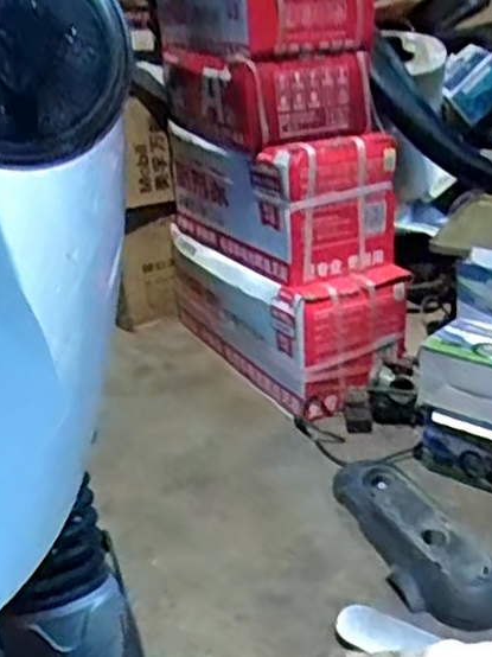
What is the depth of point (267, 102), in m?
1.21
